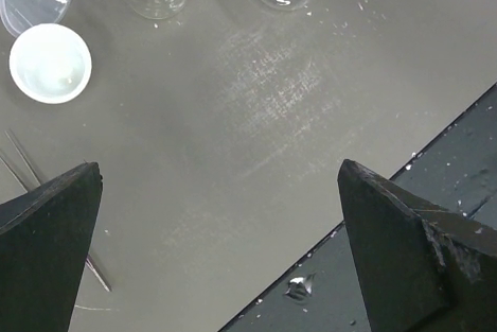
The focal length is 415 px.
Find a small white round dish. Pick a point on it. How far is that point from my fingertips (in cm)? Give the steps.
Where the fingertips would meet: at (217, 172), depth ≈ 14.9 cm
Small white round dish: at (51, 63), depth ≈ 24.6 cm
Forward = object depth - fingertip depth = 24.6 - 14.9 = 9.7 cm
Right of the fingertips ≈ -9.8 cm
Down from the fingertips ≈ -5.3 cm
Total distance = √(forward² + right² + down²) = √(9.7² + (-9.8)² + (-5.3)²) = 14.8 cm
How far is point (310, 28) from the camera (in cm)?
30.3
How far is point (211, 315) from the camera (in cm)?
28.2
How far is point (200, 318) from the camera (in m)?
0.28
